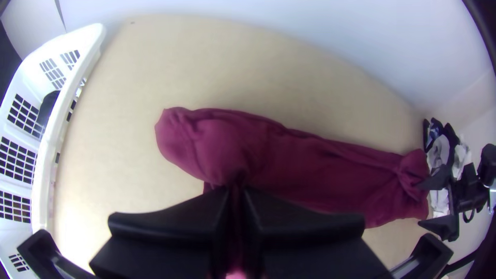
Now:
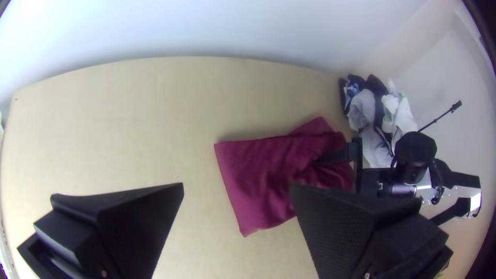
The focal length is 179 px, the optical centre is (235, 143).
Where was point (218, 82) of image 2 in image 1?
[362, 92]
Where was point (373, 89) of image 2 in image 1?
[448, 136]
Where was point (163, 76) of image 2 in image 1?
[324, 68]
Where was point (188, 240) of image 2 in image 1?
hidden
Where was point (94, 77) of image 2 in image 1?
[257, 38]
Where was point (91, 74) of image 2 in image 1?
[253, 34]
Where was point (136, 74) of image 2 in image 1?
[302, 55]
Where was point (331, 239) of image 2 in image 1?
on the gripper
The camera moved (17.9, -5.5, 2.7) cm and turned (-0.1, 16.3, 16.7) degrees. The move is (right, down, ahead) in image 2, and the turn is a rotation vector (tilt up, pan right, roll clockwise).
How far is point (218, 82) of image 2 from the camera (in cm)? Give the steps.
In image 1: (362, 92)
Lens distortion: too large to triangulate
Depth ≈ 35.4 cm
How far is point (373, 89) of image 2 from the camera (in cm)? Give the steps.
In image 1: (448, 136)
Lens distortion: too large to triangulate
Depth ≈ 46.6 cm
